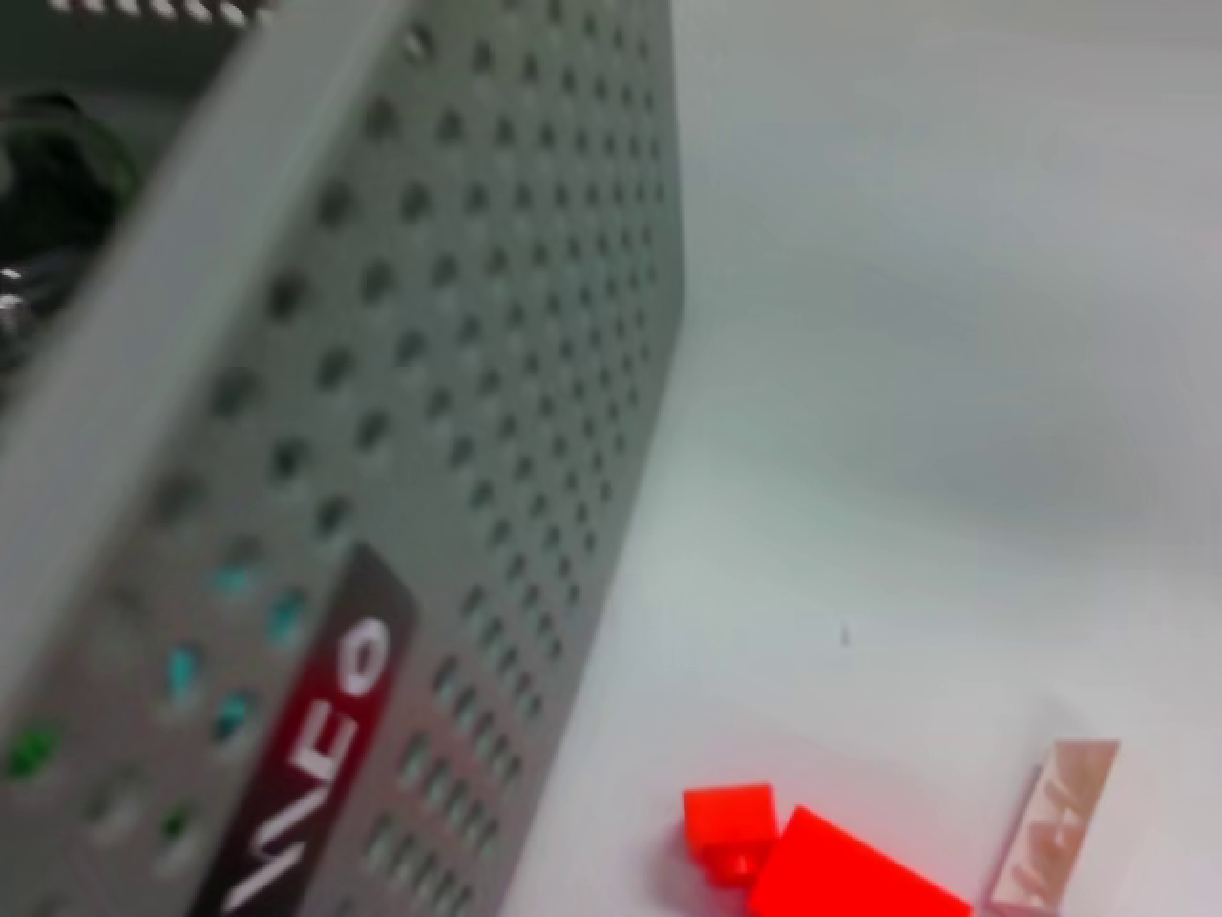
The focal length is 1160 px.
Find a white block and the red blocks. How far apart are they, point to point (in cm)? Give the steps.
White block: pixel (1054, 826), depth ≈ 20.5 cm
Red blocks: pixel (734, 826), depth ≈ 19.8 cm
Offset in the image plane ≈ 5.7 cm
Depth offset = 20.5 − 19.8 = 0.7 cm
Distance = √(offset in the image plane² + depth offset²) = √(5.7² + 0.7²) = 5.7 cm
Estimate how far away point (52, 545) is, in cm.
7.0
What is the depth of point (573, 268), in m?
0.164
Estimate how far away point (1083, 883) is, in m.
0.201
